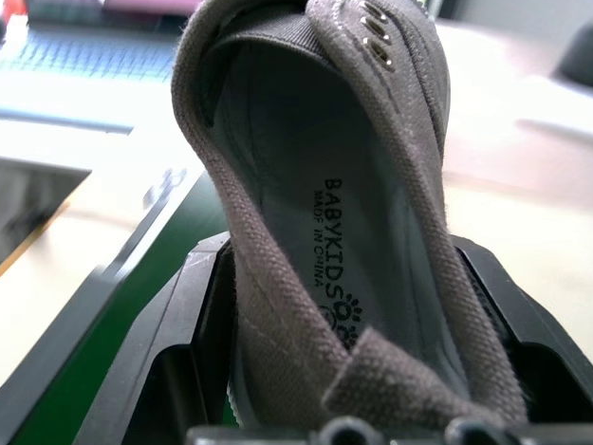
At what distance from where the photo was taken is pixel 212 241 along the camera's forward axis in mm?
92

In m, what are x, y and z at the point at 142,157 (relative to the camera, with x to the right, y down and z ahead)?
(-0.116, -0.049, 0.283)

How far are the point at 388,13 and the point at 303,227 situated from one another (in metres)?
0.06

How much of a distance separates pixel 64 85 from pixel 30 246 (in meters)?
0.34

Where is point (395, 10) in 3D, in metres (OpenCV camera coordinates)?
(0.025, -0.053, 0.092)

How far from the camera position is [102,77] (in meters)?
0.49

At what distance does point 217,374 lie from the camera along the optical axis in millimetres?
68

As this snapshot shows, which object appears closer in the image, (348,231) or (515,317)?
(515,317)

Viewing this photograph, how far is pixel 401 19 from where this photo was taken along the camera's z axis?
92 mm

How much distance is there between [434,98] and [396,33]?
0.058 ft

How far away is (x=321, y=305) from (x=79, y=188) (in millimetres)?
231

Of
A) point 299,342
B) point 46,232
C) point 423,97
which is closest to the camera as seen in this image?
point 299,342

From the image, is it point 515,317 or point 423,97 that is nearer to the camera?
point 515,317

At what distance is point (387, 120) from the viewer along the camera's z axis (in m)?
0.06

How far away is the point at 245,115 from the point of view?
0.09 meters

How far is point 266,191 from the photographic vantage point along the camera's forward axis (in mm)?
97

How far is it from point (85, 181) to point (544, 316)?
27.5 centimetres

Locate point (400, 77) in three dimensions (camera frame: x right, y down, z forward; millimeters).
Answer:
(21, -30, 76)

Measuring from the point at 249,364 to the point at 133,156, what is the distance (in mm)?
257

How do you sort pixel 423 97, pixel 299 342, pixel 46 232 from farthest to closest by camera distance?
pixel 46 232
pixel 423 97
pixel 299 342

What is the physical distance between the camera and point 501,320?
64 millimetres

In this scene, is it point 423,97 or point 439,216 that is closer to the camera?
point 439,216

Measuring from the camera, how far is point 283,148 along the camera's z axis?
9.6cm
